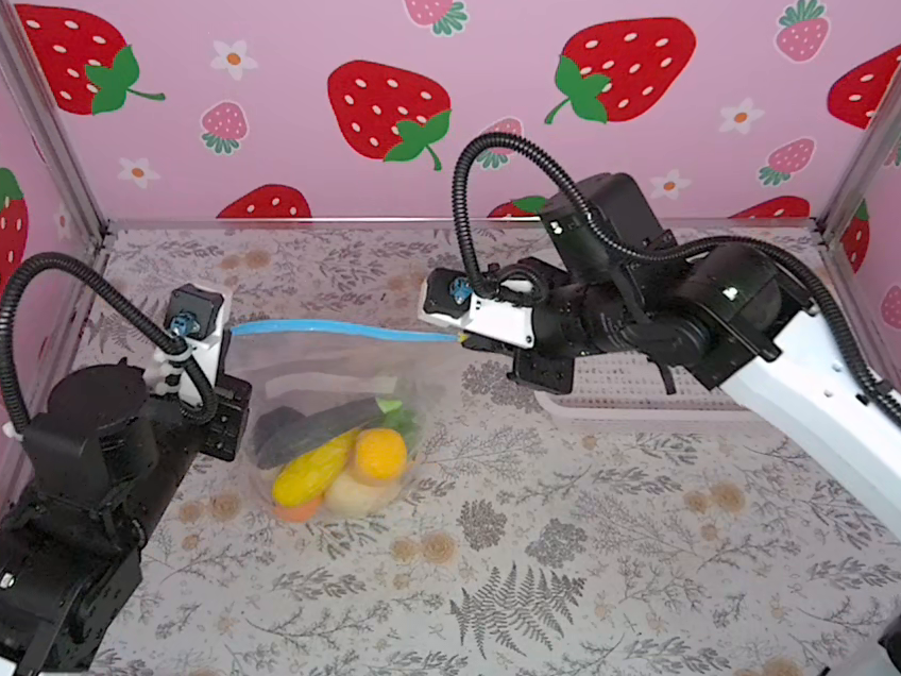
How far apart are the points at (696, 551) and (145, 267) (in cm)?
86.8
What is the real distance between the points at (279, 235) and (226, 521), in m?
0.477
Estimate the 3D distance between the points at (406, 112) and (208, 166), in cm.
31.4
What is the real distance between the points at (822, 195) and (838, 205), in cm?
2.9
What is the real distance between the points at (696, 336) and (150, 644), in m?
0.693
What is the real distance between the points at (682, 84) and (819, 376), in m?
0.731
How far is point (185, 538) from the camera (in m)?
0.919
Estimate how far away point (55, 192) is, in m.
1.184
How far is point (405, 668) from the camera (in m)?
0.824
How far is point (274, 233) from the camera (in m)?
1.240
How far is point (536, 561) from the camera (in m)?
0.898
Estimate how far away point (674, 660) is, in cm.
83.2
